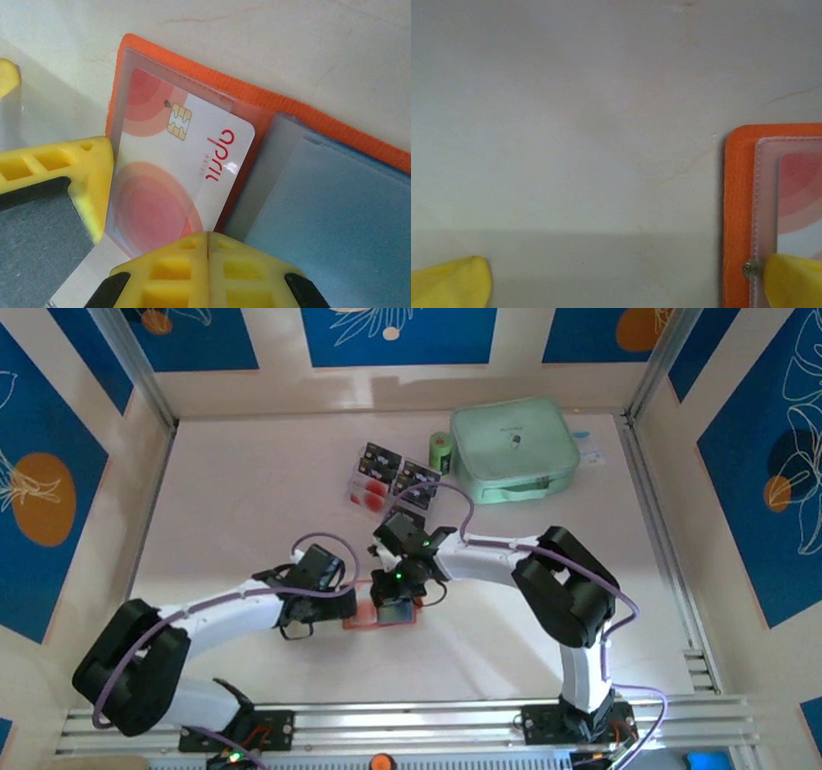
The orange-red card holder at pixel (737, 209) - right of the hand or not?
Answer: yes
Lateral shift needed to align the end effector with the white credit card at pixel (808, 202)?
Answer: 6.9 centimeters to the right
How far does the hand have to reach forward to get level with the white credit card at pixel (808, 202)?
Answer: roughly 1.8 centimeters
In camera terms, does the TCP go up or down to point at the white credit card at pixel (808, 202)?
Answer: up
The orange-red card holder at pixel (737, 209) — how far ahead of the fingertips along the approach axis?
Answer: roughly 1.4 centimeters
